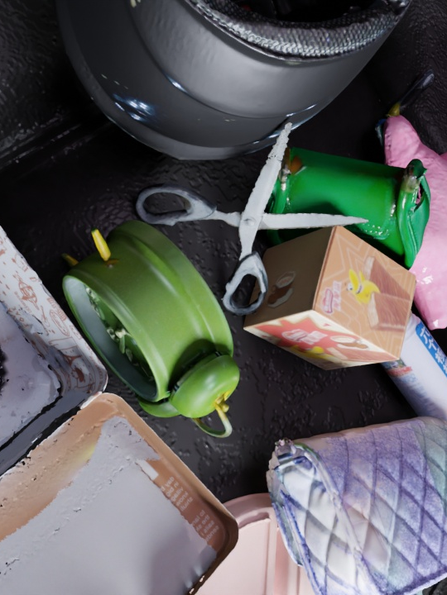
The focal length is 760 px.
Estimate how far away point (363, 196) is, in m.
0.581
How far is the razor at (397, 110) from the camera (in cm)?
77.4
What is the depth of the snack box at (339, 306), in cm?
61.7
